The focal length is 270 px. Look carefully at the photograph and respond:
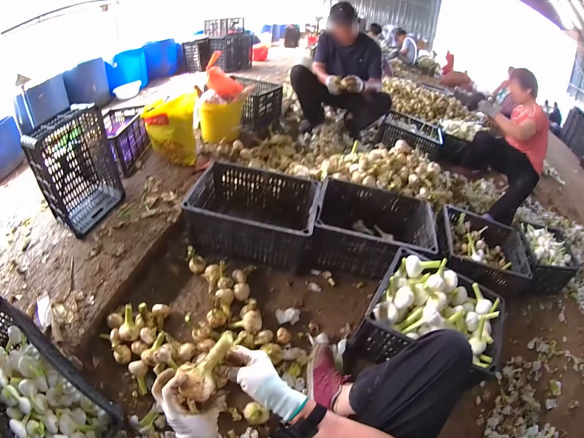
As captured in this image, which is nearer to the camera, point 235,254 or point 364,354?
point 364,354

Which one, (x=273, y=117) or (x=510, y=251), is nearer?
(x=510, y=251)

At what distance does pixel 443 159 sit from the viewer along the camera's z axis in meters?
1.737

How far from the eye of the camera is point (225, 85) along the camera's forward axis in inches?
49.13

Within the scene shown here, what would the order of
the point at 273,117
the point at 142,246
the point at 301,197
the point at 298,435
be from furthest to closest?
the point at 273,117
the point at 301,197
the point at 142,246
the point at 298,435

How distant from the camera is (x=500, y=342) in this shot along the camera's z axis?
0.555 m

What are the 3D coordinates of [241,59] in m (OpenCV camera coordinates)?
(-0.599, -1.964, 2.874)

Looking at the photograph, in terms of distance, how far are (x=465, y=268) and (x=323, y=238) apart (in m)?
0.553

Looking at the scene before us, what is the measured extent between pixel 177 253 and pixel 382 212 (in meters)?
0.854

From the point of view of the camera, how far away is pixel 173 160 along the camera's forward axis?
119.2cm

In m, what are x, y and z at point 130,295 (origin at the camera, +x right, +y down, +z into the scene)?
(-0.576, 0.274, 0.816)

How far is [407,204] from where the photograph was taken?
1055 millimetres

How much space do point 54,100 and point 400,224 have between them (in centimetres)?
256.2

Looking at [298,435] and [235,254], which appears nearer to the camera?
[298,435]

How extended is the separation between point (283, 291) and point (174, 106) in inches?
36.18

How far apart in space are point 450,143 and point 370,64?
82.4 centimetres

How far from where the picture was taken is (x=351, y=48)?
1.506m

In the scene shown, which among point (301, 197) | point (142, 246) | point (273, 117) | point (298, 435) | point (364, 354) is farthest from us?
point (273, 117)

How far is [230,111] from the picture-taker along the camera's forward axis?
52.82 inches

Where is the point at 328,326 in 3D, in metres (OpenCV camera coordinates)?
(0.124, 0.352, 0.838)

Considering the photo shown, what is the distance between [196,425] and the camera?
0.289 m

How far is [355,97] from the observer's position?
162.0 cm

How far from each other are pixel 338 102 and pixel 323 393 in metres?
1.719
